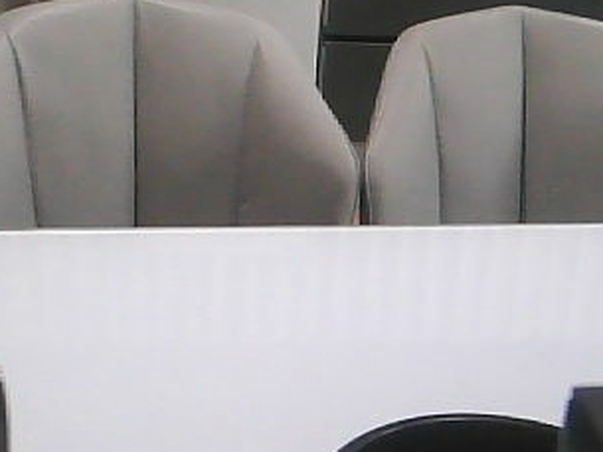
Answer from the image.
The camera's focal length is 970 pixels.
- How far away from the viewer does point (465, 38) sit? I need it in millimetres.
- Close to 1251 mm.
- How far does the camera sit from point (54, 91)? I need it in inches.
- I'd say 44.2 in.
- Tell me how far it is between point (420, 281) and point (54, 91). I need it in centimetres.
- I'd say 52.5 cm.
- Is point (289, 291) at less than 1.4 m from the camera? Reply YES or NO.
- YES
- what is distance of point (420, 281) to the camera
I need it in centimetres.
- Estimated at 83.3 cm.
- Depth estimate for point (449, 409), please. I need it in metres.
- That's 0.643 m.
